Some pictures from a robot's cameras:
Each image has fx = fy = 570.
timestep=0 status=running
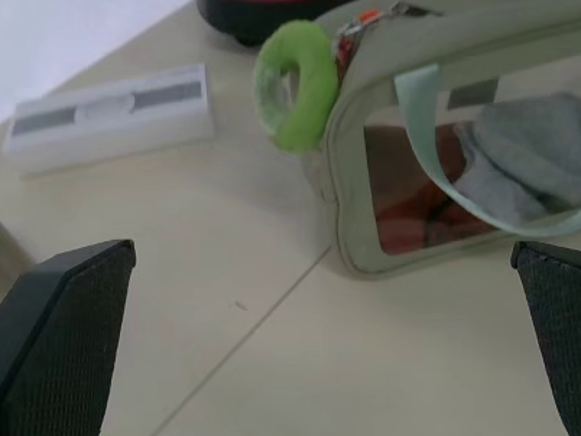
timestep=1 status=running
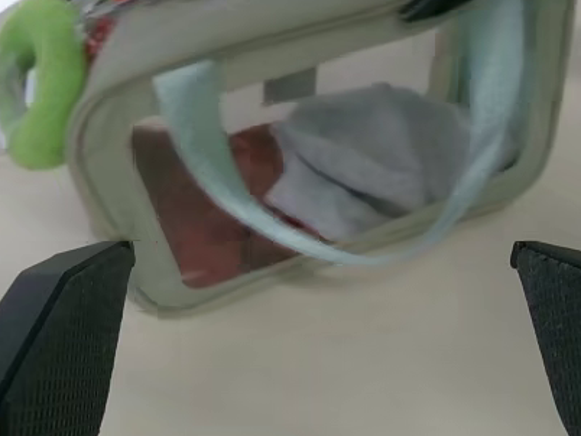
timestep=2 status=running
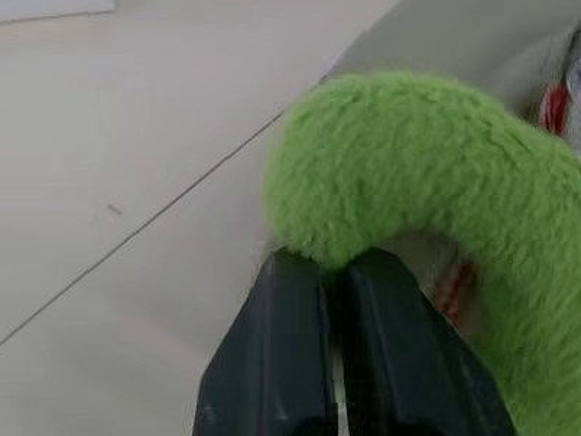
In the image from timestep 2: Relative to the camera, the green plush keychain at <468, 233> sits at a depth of eighty-seven millimetres.
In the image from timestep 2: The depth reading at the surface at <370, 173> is eighty-four millimetres.
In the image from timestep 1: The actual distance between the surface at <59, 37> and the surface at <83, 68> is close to fifteen millimetres.
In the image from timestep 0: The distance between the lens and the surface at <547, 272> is ninety-six millimetres.
